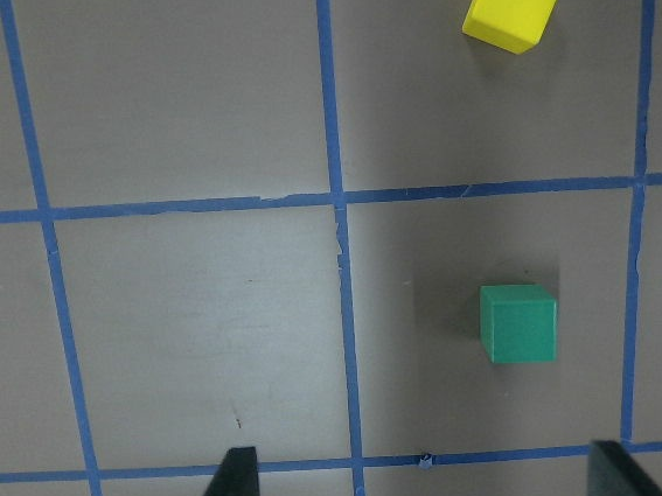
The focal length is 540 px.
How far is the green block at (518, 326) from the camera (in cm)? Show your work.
Physical size ≈ 6.5 cm
Opposite edges: (518, 284), (518, 363)
Size in the image = 363 − 284 = 79 px
Distance from the camera = focal length × physical size / size in the image = 540 × 6.5 / 79 = 44.4 cm
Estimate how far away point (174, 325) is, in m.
0.46
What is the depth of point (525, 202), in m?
0.44
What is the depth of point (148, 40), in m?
0.41
